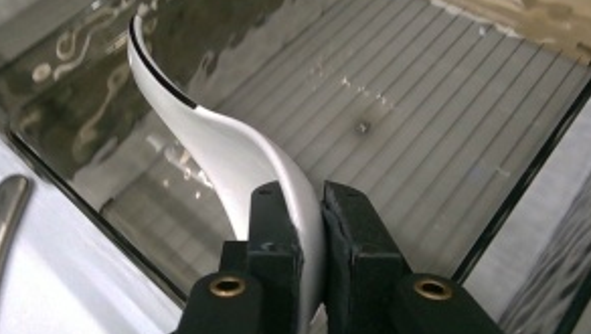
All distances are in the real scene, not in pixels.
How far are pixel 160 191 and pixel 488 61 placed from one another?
198 millimetres

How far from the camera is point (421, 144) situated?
233 mm

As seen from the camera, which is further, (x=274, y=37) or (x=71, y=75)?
(x=274, y=37)

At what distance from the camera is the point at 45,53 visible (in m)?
0.174

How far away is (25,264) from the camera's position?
20.0cm

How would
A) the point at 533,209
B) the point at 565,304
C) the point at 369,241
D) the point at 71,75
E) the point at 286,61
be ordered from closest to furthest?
the point at 369,241, the point at 565,304, the point at 71,75, the point at 533,209, the point at 286,61

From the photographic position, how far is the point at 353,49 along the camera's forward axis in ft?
0.893

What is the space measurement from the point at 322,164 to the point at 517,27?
0.498 ft

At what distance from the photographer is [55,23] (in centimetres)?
29.4

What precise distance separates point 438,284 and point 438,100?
0.192m

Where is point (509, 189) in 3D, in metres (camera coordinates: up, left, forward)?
(-0.011, -0.101, 0.218)

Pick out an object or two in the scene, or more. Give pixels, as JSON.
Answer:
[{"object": "white spoon", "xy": [237, 158]}]

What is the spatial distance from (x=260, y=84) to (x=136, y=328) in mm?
149

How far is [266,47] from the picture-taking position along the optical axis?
267 mm

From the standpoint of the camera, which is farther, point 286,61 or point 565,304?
point 286,61

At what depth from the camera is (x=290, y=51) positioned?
27.3 cm

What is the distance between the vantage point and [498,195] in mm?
216

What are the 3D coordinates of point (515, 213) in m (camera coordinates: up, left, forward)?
(-0.022, -0.101, 0.210)
